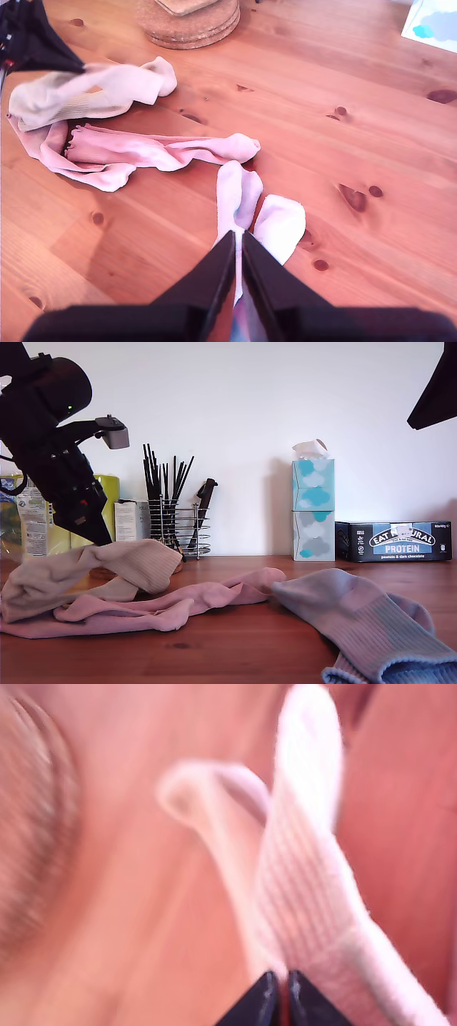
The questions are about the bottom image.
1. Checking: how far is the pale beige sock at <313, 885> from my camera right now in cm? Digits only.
14.3
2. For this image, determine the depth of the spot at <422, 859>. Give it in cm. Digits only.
19.5
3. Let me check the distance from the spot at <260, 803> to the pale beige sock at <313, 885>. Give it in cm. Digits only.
4.0
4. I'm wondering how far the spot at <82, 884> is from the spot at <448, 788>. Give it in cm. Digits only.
18.8
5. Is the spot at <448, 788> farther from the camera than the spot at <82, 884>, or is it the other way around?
spot at <82, 884>
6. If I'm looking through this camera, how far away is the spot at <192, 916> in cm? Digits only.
23.9
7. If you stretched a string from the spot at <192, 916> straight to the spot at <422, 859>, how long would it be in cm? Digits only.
10.8
